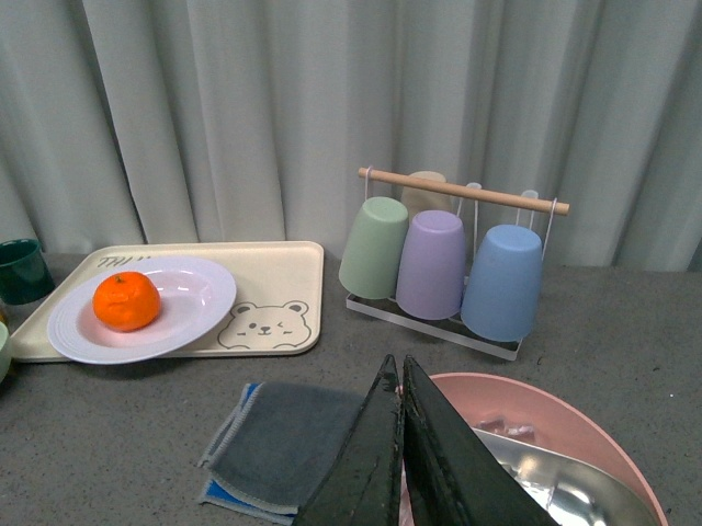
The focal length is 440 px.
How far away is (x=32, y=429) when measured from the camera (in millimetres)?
431

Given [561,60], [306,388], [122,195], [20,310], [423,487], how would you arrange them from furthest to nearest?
1. [122,195]
2. [20,310]
3. [561,60]
4. [306,388]
5. [423,487]

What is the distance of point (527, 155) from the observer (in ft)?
2.069

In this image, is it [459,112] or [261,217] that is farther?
[261,217]

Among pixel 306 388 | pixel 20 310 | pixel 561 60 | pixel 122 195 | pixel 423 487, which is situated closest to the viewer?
pixel 423 487

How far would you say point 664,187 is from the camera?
653 millimetres

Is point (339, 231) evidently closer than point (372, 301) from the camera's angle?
No

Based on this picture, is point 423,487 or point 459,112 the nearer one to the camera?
point 423,487

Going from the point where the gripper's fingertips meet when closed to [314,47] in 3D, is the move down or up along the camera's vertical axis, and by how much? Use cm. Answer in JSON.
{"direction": "up", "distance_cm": 30.8}

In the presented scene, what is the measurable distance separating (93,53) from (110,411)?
1.537ft

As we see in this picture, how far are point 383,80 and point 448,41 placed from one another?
94 millimetres

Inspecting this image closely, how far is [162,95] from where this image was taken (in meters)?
0.600

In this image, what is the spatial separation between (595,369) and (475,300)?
6.90 inches

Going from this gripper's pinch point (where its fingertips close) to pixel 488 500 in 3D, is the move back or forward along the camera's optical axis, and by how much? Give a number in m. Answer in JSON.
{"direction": "back", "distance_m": 0.039}

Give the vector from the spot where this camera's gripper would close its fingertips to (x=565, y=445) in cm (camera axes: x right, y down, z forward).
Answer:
(15.3, 11.0, 22.5)

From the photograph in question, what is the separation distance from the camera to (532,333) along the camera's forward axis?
558 mm

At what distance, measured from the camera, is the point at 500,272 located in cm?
43.0

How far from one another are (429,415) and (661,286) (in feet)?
2.394

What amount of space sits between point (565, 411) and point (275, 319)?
36.7 centimetres

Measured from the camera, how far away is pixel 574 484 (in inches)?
11.05

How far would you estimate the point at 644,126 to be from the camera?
59.4 cm

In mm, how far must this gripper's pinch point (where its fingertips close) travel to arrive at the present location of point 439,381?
267

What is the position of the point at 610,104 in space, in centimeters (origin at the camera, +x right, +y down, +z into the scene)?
(36.3, -23.0, 60.7)

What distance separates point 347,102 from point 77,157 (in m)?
0.411

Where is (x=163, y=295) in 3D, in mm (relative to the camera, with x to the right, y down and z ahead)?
(-269, 39, 626)

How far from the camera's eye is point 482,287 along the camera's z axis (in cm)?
45.0

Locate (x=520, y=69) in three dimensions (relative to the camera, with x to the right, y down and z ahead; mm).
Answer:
(231, -273, 594)
